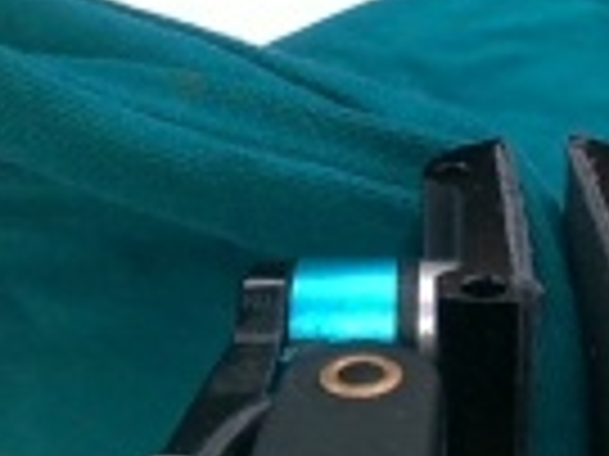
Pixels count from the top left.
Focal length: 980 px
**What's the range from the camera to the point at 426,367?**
7 cm.

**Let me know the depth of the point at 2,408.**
18 cm.

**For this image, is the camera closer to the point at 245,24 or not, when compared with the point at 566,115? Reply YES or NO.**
NO.

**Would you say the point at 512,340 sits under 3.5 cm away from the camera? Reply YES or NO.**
NO.

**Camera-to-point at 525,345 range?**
8 cm.

